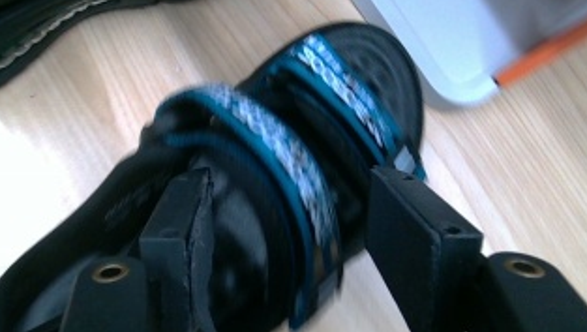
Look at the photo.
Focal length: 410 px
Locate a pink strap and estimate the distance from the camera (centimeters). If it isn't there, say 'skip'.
skip
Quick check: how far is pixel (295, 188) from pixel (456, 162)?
roughly 13.8 cm
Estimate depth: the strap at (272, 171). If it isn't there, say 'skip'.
roughly 10.1 cm
